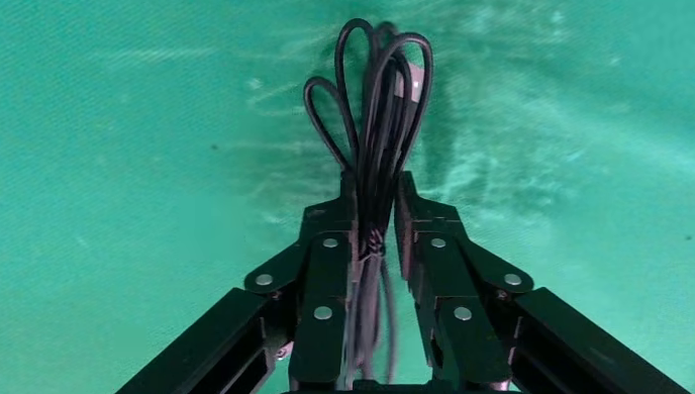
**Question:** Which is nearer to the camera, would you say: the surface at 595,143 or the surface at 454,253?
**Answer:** The surface at 454,253

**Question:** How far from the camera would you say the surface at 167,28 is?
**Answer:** 5.8 in

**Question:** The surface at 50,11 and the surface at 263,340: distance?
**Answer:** 5.1 in

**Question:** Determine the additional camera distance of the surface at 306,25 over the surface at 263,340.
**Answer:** 2.3 in

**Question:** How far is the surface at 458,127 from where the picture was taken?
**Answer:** 6.5 in

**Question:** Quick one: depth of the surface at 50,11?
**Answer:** 5.6 in

